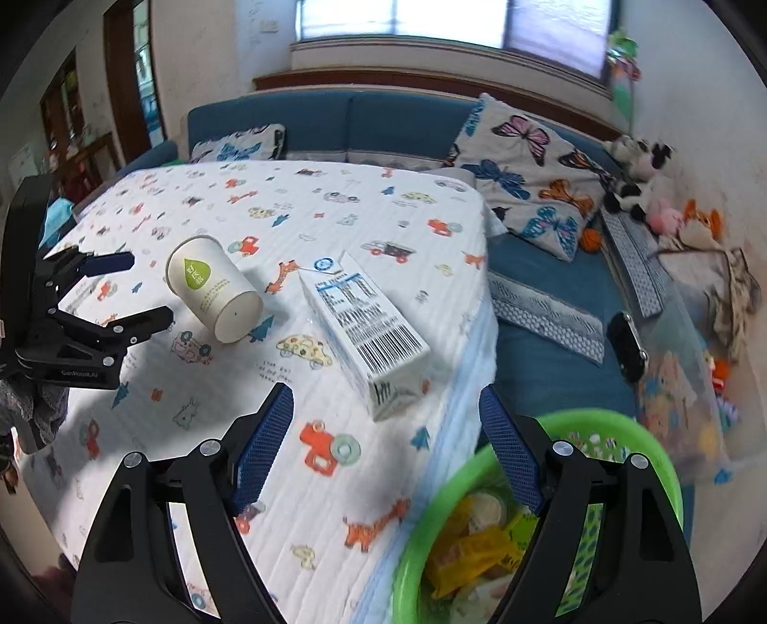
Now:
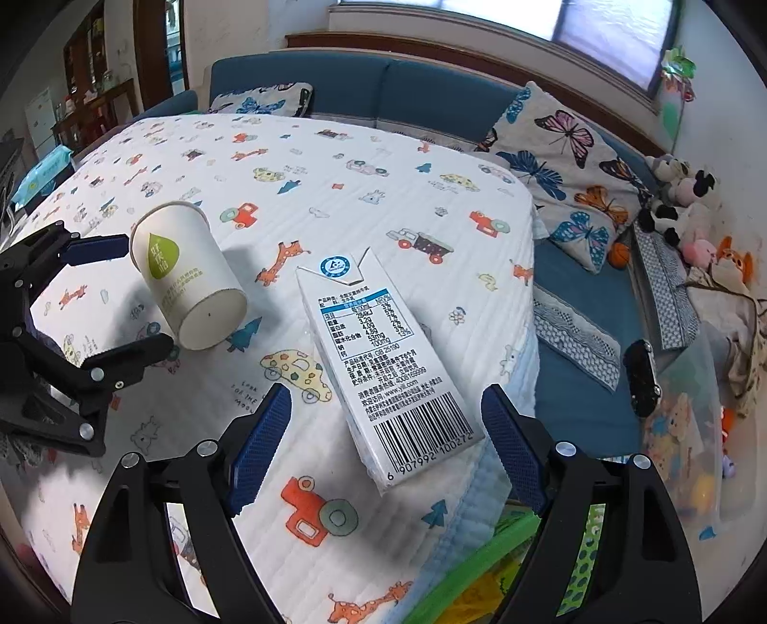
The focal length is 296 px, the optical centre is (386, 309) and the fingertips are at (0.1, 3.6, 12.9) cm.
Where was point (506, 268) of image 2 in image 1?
[460, 258]
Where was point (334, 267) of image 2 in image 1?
[323, 264]
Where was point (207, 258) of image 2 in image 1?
[230, 272]
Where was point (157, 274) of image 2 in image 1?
[195, 286]
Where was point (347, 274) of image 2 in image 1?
[332, 267]
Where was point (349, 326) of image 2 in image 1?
[336, 296]
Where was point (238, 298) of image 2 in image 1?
[256, 299]
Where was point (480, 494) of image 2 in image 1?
[454, 421]
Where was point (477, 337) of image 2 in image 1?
[438, 309]
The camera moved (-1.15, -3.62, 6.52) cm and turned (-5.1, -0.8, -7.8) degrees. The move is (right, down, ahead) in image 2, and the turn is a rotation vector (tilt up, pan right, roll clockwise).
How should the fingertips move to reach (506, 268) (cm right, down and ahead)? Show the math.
In image 1: (460, 258)
Lens distortion: too large to triangulate
Estimated depth: about 24.4 cm
Right of the camera: about 10.6 cm
Down from the camera: about -3.6 cm
From the fingertips = (right, down, depth) - fingertips = (10.6, -3.6, 24.4) - (0.1, 3.6, 12.9) = (10.5, -7.2, 11.5) cm
Between the fingers? no
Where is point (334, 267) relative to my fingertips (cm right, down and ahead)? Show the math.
In image 1: (323, 264)
Lens distortion: small
With the camera's turn undone = (323, 264) rotated by (5.1, 0.8, 7.8) degrees = (335, 229)
Parallax in y = 229 - 267 = -38 px
Pixels from centre = 229 - 309 = -80 px
Depth = (focal length * move down - pixels from centre * move ahead) / parallax = (296 * (-3.62) - (-80) * 6.52) / (-38) = (-1071.52 - (-521.6)) / (-38) = -549.92 / (-38) = 14.5 cm
Right of the camera = (x - centre x) * depth / focal length = (334 - 386) * 14.5 / 296 = -2.5 cm
Down from the camera = (y - centre y) * depth / focal length = (267 - 309) * 14.5 / 296 = -2.1 cm
From the fingertips = (right, down, depth) - fingertips = (-2.5, -2.1, 14.5) - (0.1, 3.6, 12.9) = (-2.6, -5.7, 1.6) cm
Between the fingers? no
